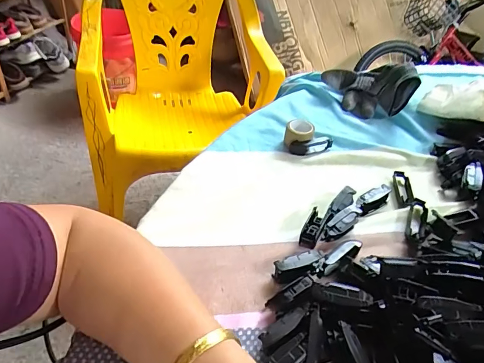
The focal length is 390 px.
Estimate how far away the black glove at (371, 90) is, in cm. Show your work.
Edge pixels: (321, 79), (417, 71)
Real size ≈ 13.5 cm
Apparent size = sqrt((417 - 321)^2 + (79 - 71)^2) = 96 px
Distance from the camera = focal length * real size / apparent size = 390 * 13.5 / 96 = 54.8 cm
